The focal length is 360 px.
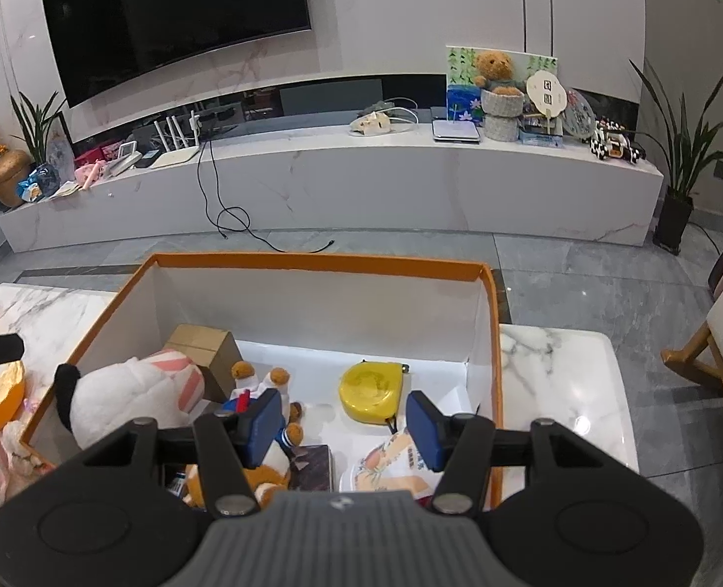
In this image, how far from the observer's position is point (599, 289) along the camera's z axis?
98.7 centimetres

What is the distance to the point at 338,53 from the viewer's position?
113.1 centimetres

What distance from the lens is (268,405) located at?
0.349 ft

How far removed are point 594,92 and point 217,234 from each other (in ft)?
5.348

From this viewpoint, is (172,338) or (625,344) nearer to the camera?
(172,338)

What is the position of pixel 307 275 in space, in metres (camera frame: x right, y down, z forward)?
(-0.045, -0.015, 0.307)

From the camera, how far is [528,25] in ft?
3.092

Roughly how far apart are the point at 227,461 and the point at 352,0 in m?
1.399

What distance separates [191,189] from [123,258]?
48.2 cm

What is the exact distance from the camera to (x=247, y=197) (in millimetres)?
1310

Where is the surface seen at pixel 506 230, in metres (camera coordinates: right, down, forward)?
(0.520, -0.227, 1.240)

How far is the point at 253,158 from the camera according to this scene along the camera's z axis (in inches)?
47.51

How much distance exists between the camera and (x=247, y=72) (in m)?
1.203

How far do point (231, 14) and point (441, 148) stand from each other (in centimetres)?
89.2

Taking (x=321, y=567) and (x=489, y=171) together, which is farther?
(x=489, y=171)

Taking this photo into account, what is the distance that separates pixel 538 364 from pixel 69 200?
6.668 feet

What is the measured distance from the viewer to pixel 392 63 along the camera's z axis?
44.83 inches

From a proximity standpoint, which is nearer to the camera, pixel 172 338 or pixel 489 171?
pixel 172 338

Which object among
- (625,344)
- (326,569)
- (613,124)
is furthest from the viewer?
(613,124)

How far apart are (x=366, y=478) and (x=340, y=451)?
0.204ft

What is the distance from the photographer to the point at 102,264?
4.579ft

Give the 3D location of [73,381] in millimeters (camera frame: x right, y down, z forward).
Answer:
(-209, 63, 202)

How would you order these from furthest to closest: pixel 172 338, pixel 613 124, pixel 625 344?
1. pixel 613 124
2. pixel 625 344
3. pixel 172 338
